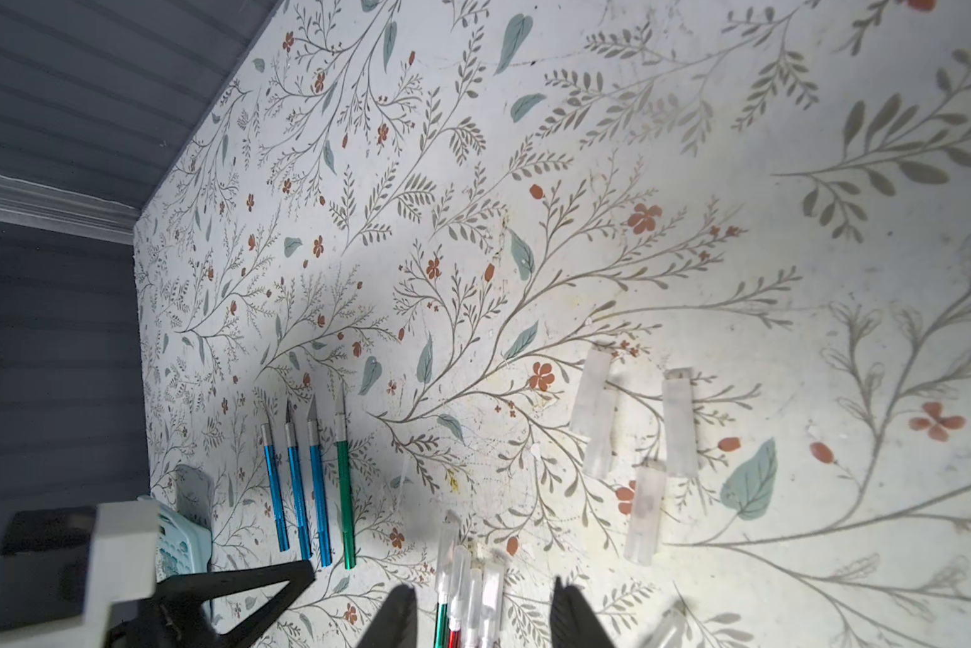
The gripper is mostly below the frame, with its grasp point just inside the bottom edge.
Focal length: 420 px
The translucent protective cap at pixel <493, 568> appears at a camera distance of 25.3 cm.
